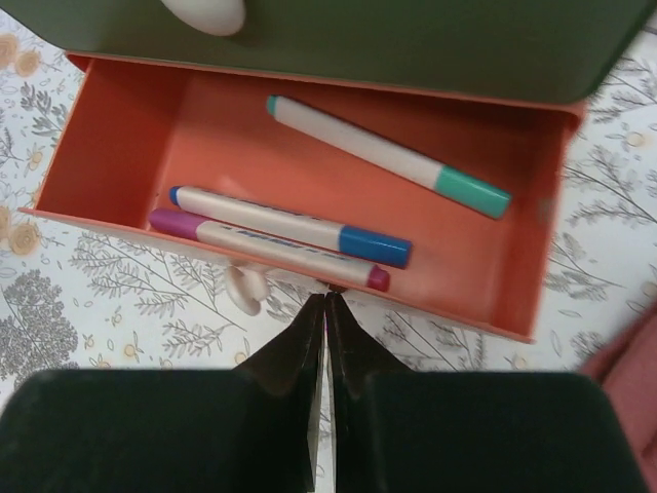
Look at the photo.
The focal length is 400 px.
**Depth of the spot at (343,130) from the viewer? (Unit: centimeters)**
19.3 centimeters

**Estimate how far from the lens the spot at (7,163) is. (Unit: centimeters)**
35.9 centimeters

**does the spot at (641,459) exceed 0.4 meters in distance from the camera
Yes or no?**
no

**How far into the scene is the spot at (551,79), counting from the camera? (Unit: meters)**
0.099 meters

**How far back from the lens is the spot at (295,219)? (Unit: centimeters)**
18.8 centimeters

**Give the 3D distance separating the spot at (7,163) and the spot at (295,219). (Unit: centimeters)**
32.9 centimeters

